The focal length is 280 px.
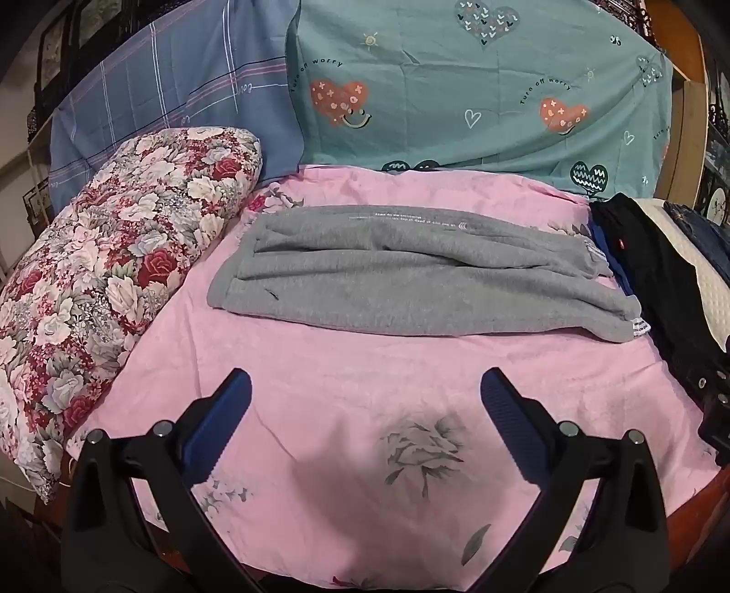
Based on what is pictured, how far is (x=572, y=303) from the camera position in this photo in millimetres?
384

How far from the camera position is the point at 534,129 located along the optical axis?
1.797ft

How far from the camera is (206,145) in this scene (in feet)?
1.80

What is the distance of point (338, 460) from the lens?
258 millimetres

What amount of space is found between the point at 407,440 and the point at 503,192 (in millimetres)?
597

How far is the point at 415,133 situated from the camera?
0.63 metres

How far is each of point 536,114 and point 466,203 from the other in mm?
348

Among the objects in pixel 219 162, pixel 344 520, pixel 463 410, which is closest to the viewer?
pixel 344 520

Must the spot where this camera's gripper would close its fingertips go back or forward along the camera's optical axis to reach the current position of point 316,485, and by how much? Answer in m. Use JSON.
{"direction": "forward", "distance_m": 0.107}

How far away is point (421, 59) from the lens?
1.613 feet

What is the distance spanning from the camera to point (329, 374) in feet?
1.14

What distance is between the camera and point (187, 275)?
0.45 meters

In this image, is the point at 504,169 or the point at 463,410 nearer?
the point at 463,410

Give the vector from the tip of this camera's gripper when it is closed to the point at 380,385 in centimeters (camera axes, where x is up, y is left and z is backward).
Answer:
(-8.3, -1.9, -20.7)

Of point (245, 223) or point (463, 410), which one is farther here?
point (245, 223)

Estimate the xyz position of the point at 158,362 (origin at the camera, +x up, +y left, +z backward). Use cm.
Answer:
(-10.8, 31.2, -32.9)

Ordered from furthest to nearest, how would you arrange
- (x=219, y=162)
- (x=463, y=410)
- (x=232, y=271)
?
(x=219, y=162) → (x=232, y=271) → (x=463, y=410)

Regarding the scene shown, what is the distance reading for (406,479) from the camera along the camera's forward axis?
240 mm

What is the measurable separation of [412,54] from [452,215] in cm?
42.2

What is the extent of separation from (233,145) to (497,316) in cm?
68.4

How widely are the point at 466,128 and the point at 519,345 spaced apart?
54.4 cm

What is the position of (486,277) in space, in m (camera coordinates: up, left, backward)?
(0.023, -0.204, -0.443)

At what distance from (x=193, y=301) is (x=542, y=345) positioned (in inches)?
22.29

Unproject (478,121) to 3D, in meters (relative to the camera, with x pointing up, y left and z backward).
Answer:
(0.428, -0.286, -0.574)

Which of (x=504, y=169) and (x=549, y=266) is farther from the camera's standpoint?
(x=504, y=169)

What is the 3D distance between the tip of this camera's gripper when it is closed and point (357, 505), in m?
0.20

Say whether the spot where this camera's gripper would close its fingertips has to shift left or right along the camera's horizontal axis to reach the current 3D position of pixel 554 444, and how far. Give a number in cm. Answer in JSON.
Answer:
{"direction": "right", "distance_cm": 5.4}
